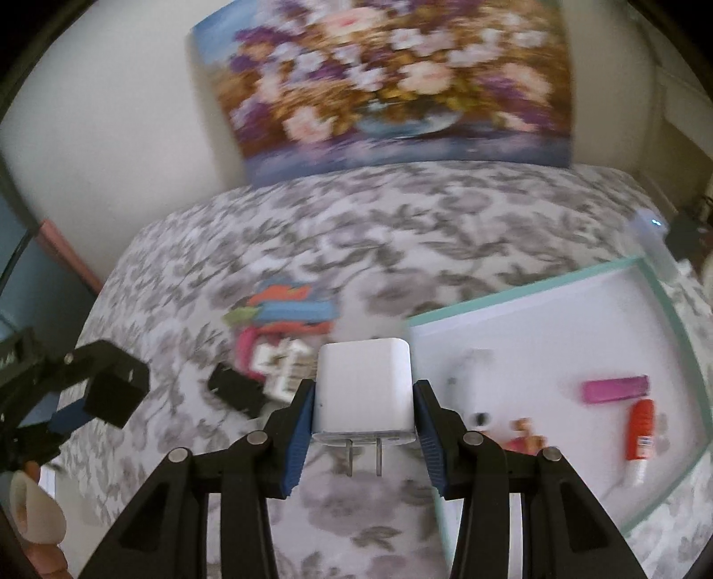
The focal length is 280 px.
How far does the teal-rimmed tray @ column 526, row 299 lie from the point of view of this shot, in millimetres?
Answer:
213 mm
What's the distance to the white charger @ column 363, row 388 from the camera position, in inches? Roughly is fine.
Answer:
4 in
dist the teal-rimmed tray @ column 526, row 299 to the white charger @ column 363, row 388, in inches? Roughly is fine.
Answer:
7 in
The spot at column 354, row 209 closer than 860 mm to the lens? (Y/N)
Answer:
Y
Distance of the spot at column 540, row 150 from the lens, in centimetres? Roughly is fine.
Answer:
31 cm
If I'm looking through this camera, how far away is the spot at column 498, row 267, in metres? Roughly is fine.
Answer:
0.25 m
